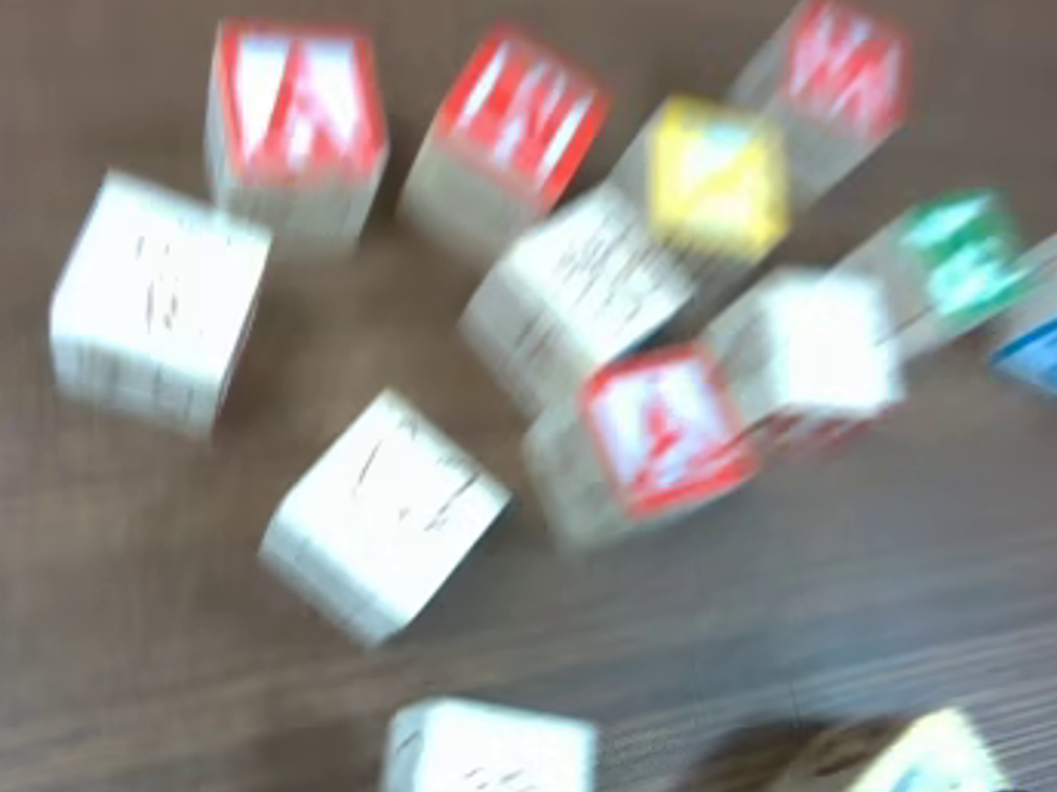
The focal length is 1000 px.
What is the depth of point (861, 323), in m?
0.223
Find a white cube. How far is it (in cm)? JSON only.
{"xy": [164, 268], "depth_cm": 17.6}
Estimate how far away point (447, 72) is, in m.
0.244
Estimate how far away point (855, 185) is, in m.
0.277
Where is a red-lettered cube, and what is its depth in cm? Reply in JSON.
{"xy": [517, 124], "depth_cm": 20.8}
